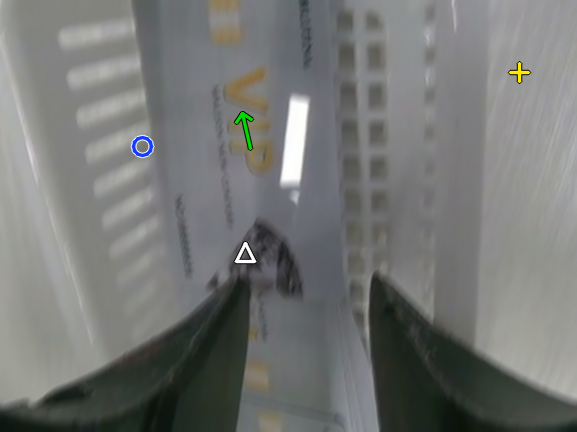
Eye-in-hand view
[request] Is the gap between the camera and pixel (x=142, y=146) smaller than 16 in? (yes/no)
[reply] yes
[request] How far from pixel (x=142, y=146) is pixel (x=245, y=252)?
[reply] Somewhere around 1.7 in.
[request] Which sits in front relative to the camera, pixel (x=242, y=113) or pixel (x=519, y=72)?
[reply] Pixel (x=519, y=72), I think.
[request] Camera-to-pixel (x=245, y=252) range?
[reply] 6.5 in or so.
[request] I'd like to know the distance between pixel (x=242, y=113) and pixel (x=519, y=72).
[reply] Roughly 2.7 in.
